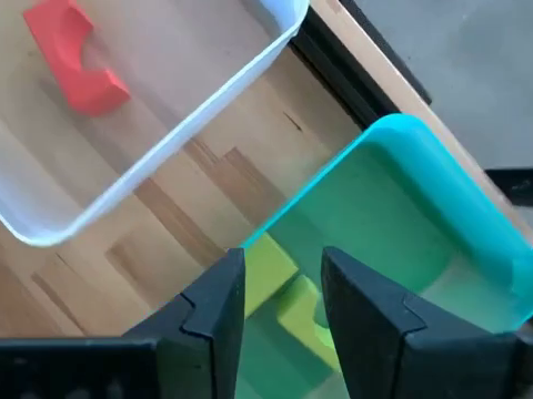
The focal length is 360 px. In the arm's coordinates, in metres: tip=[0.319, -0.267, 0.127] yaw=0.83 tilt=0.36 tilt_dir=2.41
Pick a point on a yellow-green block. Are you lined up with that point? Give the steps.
Yellow-green block: at (271, 267)
Where the gripper would land: (269, 232)
Error right in the image ≈ 0.001 m
Error up in the image ≈ -0.021 m
Image right, in the arm's axes = (cos(yaw), sin(yaw)) = (cos(0.83), sin(0.83)) = (0.675, 0.738)
Image up, in the arm's axes = (-sin(yaw), cos(yaw)) = (-0.738, 0.675)
Move = error right × image right + error up × image up = 0.001 × (0.675, 0.738) + (-0.021) × (-0.738, 0.675) = (0.016, -0.013) m
Target = tip + move = (0.319, -0.267) + (0.016, -0.013) = (0.335, -0.280) m
Distance to move = √(0.016² + (-0.013)²) = 0.021 m
Lined up (within 0.02 m)? 0.021 ≥ 0.02, so no
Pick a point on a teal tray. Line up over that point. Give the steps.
Teal tray: at (392, 205)
Where the gripper would land: (269, 232)
Error right in the image ≈ 0.084 m
Error up in the image ≈ 0.016 m
Image right, in the arm's axes = (cos(yaw), sin(yaw)) = (cos(0.83), sin(0.83)) = (0.675, 0.738)
Image up, in the arm's axes = (-sin(yaw), cos(yaw)) = (-0.738, 0.675)
Move = error right × image right + error up × image up = 0.084 × (0.675, 0.738) + 0.016 × (-0.738, 0.675) = (0.045, 0.073) m
Target = tip + move = (0.319, -0.267) + (0.045, 0.073) = (0.364, -0.194) m
Distance to move = √(0.045² + 0.073²) = 0.086 m
Lined up to begin with (within 0.02 m)? 0.086 ≥ 0.02, so no
